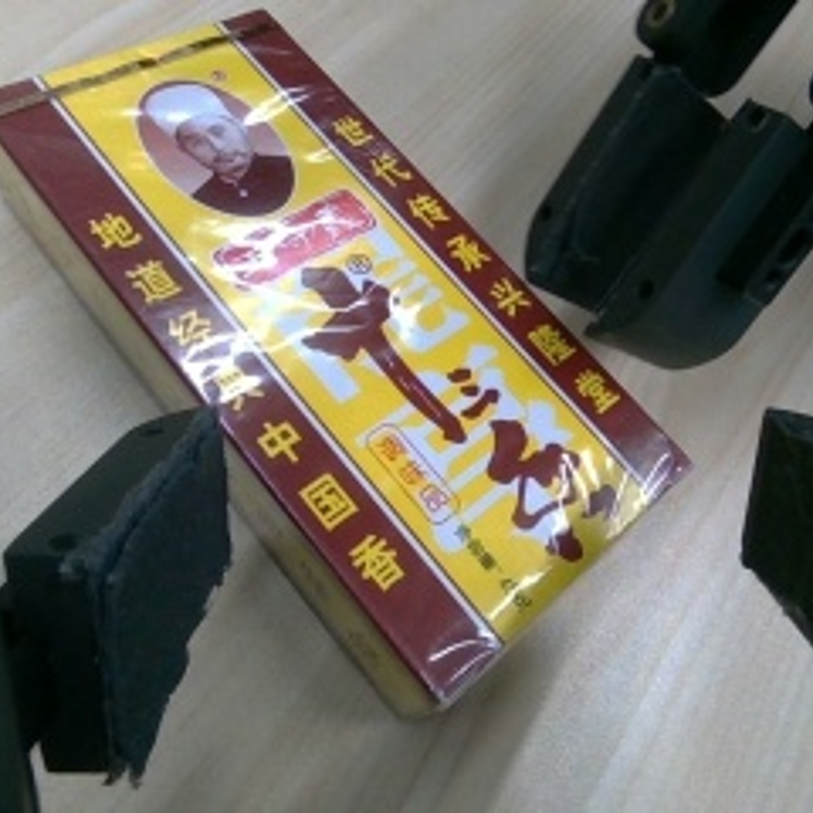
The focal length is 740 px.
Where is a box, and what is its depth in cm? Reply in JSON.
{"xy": [452, 459], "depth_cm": 11.1}
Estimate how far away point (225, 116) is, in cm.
13.0
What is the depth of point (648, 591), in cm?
13.6
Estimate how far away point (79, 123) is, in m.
0.12
